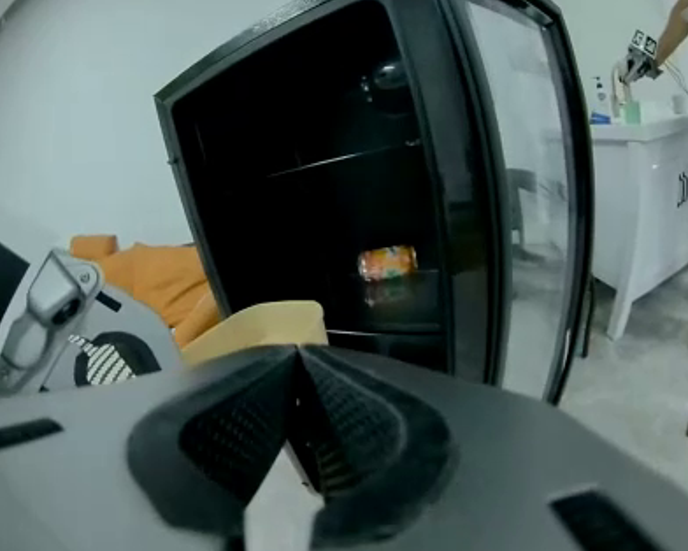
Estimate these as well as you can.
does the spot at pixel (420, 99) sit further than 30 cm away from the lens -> nope
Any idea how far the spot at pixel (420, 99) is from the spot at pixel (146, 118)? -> 131.8 cm
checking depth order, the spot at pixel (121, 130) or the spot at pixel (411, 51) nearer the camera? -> the spot at pixel (411, 51)
